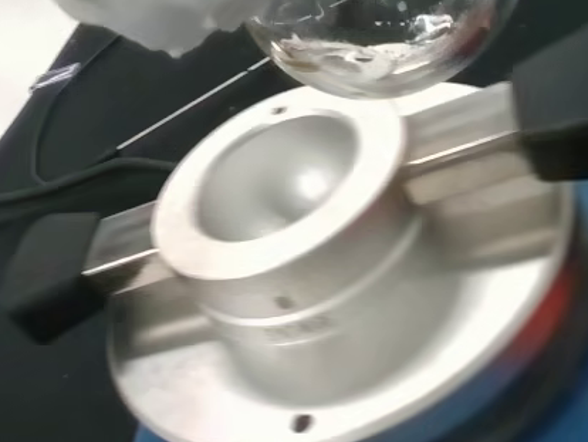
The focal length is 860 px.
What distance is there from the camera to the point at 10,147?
64.6 cm

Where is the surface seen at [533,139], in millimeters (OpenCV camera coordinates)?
(55, -19, 206)

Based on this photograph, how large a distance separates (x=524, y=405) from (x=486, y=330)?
2.4cm

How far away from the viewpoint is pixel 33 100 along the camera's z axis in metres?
0.69

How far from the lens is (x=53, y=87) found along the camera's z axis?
0.69m

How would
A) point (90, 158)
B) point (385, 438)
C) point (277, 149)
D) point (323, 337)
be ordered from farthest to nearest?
point (90, 158) → point (277, 149) → point (323, 337) → point (385, 438)

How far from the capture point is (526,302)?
8.08 inches

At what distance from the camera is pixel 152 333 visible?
256 mm

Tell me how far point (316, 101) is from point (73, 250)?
0.09m

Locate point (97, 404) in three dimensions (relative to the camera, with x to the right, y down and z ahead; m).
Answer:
(-0.090, 0.084, 0.394)

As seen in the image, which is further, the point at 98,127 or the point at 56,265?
the point at 98,127

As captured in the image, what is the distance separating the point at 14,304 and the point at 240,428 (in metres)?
0.09

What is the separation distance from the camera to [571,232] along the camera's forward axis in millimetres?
217

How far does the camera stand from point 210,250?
0.743ft

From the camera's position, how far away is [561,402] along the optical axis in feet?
0.72

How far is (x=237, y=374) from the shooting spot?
0.23 meters

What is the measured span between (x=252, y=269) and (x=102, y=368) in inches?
8.65

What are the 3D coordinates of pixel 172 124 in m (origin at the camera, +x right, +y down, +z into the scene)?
(-0.078, -0.062, 0.553)

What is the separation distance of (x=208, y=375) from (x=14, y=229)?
35.3cm

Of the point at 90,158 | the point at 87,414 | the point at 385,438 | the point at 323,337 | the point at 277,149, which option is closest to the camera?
the point at 385,438

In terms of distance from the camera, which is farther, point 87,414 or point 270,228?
point 87,414
